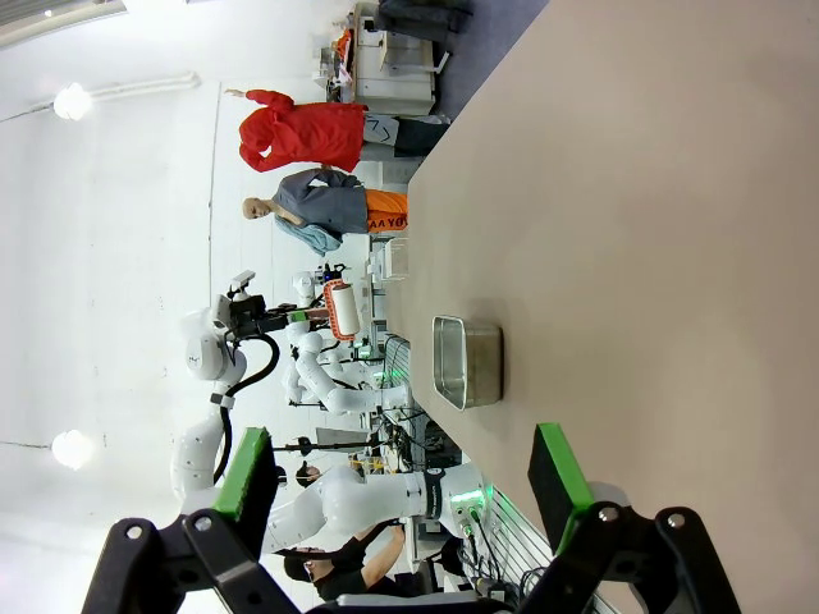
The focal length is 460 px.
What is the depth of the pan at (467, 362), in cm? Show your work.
True size ≈ 11.4 cm
Edge pixels: (468, 320), (468, 407)
Size in pixels = 407 - 320 = 87 px
Distance = focal length · true size / size in pixels = 460 · 11.4 / 87 = 60.3 cm
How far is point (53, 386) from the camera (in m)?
3.67
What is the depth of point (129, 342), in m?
3.92
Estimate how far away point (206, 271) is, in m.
4.11
